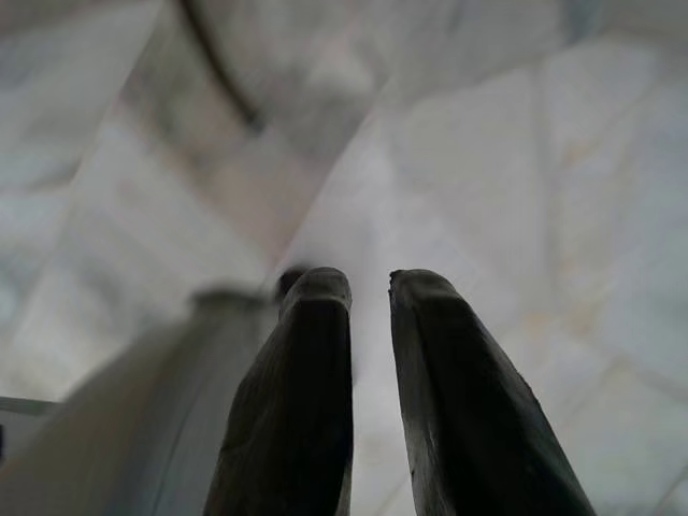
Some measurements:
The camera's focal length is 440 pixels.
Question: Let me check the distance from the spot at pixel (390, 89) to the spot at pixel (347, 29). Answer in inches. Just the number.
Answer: 3.9

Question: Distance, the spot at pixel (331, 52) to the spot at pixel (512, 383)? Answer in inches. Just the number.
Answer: 24.0

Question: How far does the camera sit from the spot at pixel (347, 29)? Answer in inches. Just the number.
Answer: 23.2

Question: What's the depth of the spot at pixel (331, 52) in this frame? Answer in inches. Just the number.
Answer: 23.4

